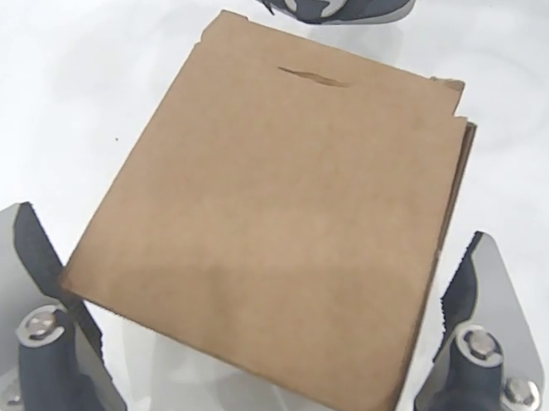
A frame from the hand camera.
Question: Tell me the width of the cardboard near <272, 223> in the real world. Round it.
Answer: About 8 cm.

